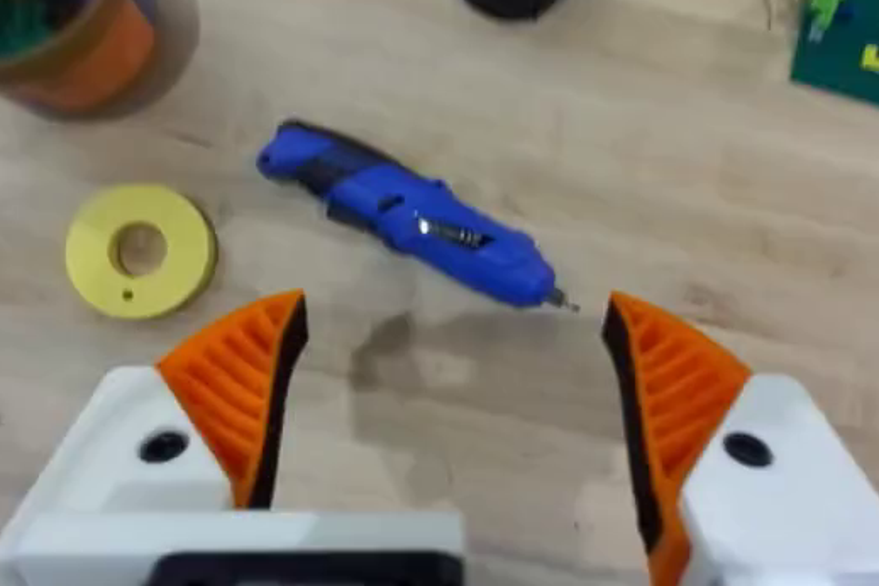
Q: the depth at the bucket @ column 55, row 43?
(a) 7 inches
(b) 4 inches
(c) 13 inches
A: c
Q: What's the span of the screwdriver @ column 405, row 219 along its longest direction?
(a) 37 inches
(b) 17 inches
(c) 8 inches
A: c
Q: Edge to edge, how wide is the screwdriver @ column 405, row 219?
(a) 3 inches
(b) 2 inches
A: b
Q: Tell me the distance from the camera to the screwdriver @ column 405, row 219.
(a) 15 inches
(b) 31 inches
A: a
